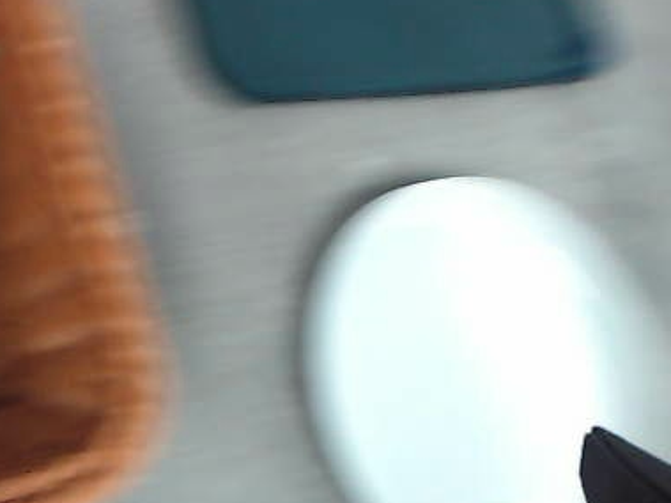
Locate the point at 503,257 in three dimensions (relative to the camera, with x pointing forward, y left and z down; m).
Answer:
(0.398, -0.082, 0.003)

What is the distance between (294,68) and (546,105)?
16.1 centimetres

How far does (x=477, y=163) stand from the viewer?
416 mm

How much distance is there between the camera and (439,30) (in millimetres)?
426

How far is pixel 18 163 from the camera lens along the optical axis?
0.818ft

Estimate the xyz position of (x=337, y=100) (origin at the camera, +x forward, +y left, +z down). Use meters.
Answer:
(0.383, -0.001, -0.072)

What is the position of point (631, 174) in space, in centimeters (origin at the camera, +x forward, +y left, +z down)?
(47.4, -16.9, -4.4)

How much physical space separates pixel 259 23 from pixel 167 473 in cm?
20.3

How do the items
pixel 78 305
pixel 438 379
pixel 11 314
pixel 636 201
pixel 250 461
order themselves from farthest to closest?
pixel 636 201
pixel 438 379
pixel 250 461
pixel 11 314
pixel 78 305

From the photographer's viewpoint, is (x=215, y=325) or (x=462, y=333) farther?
(x=462, y=333)

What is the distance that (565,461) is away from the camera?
379 mm

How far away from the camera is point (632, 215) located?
1.523 ft

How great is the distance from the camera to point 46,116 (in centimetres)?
24.5

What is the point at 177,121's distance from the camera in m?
0.337

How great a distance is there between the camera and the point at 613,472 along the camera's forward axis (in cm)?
11.2

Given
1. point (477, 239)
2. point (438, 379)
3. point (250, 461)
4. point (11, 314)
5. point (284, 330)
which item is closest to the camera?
point (11, 314)

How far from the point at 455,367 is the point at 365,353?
4.8 cm

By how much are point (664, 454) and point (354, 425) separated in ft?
0.606

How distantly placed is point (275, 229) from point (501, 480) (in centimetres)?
14.9

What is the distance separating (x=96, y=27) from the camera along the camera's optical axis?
33.1 centimetres

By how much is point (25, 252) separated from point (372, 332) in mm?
154

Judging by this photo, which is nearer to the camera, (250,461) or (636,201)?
(250,461)

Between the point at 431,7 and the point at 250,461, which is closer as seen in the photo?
the point at 250,461
